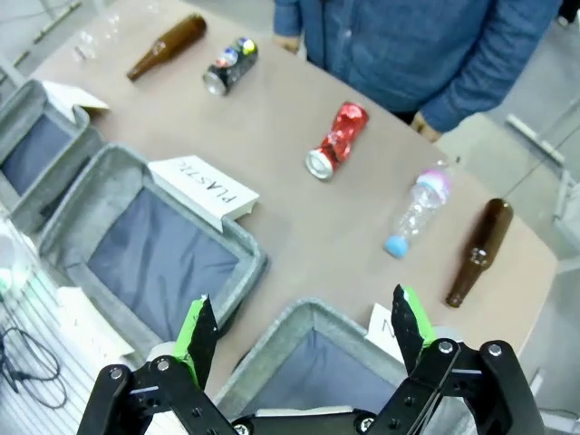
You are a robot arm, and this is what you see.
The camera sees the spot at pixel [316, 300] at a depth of 14.7 inches.
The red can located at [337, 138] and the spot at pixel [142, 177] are 11.9 inches apart.
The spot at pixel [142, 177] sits 18.1 inches from the camera.
